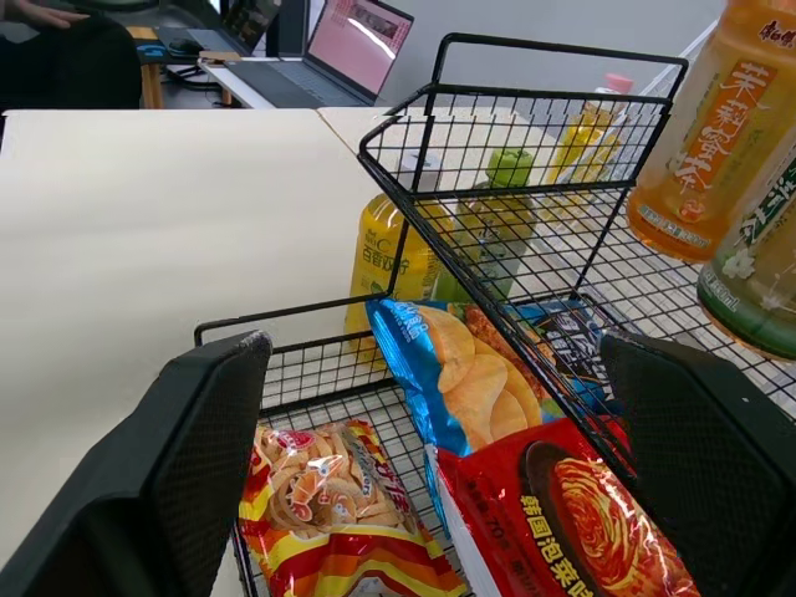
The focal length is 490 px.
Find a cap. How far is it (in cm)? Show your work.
Position in the image: (510, 167)
Edge pixels: (488, 167), (531, 167)
Span in pixels = 531 - 488 = 43 px
Physical span ~ 3.1 cm
Distance from the camera = focal length * physical span / span in pixels = 490 * 3.1 / 43 = 35.3 cm
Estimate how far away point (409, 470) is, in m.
0.308
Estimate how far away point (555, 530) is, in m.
0.202
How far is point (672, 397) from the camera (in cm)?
7.7
